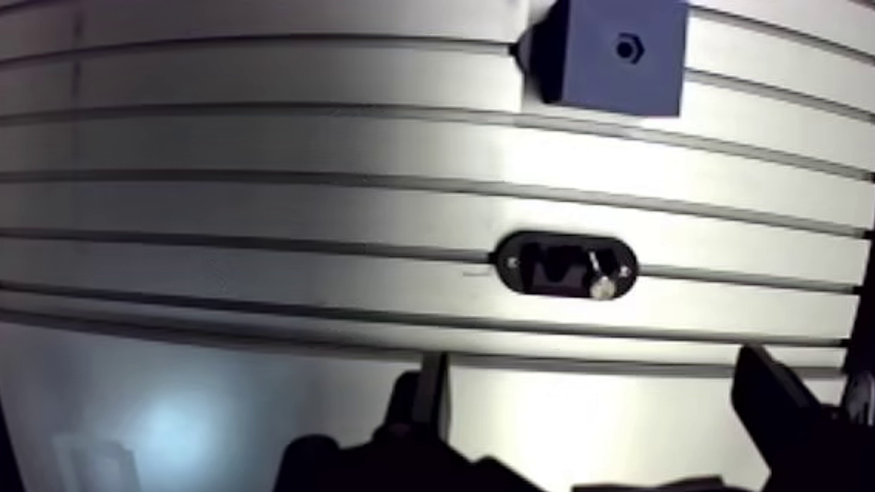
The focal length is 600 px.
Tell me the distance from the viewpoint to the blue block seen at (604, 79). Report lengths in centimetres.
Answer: 32.7 cm
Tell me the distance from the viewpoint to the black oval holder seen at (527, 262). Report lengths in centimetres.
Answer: 41.4 cm
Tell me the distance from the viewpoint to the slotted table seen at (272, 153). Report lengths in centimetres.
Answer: 39.6 cm
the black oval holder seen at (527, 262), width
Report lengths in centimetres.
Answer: 4.6 cm
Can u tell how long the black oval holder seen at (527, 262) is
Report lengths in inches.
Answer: 4.3 in
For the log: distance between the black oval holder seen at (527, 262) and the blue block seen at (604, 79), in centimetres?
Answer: 14.2 cm
